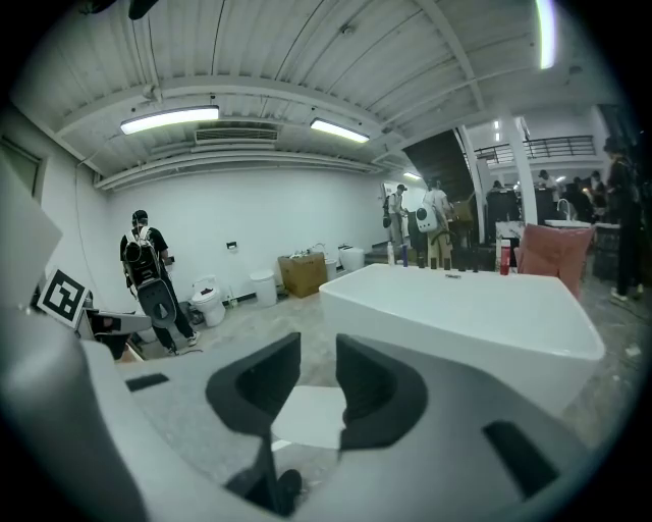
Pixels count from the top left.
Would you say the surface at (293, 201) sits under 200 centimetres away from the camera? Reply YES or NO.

NO

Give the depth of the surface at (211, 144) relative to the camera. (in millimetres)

1701 millimetres, roughly.

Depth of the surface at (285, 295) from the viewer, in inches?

Approximately 102.7 inches.

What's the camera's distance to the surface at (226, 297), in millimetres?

I'd say 2501 millimetres.

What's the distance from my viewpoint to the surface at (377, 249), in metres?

Maybe 4.255 metres.

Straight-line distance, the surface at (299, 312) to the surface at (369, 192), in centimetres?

Somewhere around 409.6 centimetres.

